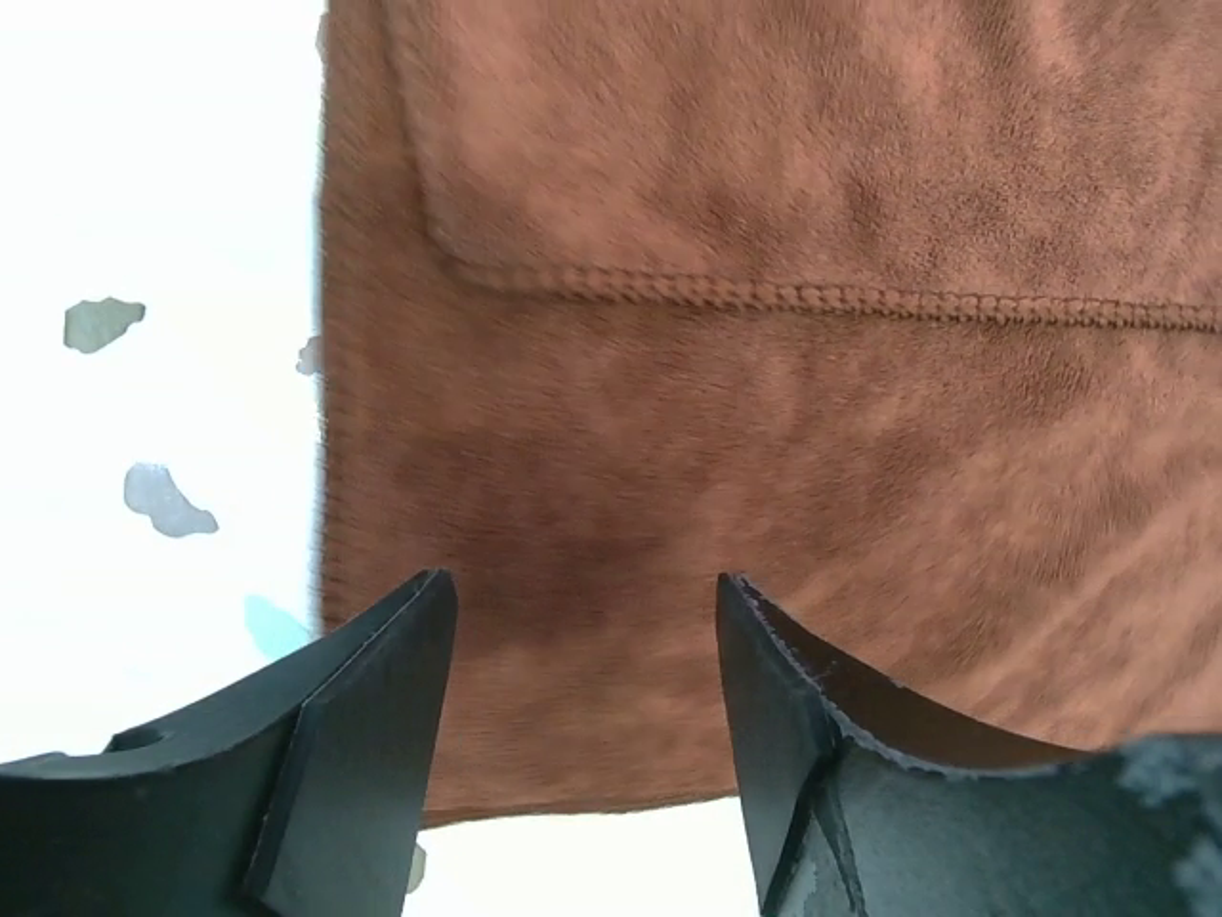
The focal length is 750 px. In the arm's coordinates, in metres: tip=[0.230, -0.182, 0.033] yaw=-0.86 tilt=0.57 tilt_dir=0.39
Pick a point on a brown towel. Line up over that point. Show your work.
Brown towel: at (825, 297)
Spot straight below the gripper: (569, 550)
Error right in the image: about 0.055 m
Error up in the image: about 0.054 m
Image right, in the arm's axes = (cos(yaw), sin(yaw)) = (cos(-0.86), sin(-0.86)) = (0.652, -0.758)
Image up, in the arm's axes = (-sin(yaw), cos(yaw)) = (0.758, 0.652)
Move = error right * image right + error up * image up = 0.055 * (0.652, -0.758) + 0.054 * (0.758, 0.652) = (0.077, -0.006) m
Goal = tip + move = (0.230, -0.182) + (0.077, -0.006) = (0.307, -0.188) m
Distance to move = sqrt(0.077^2 + (-0.006)^2) = 0.077 m
Already lined up (within 0.02 m)? 0.077 >= 0.02, so no
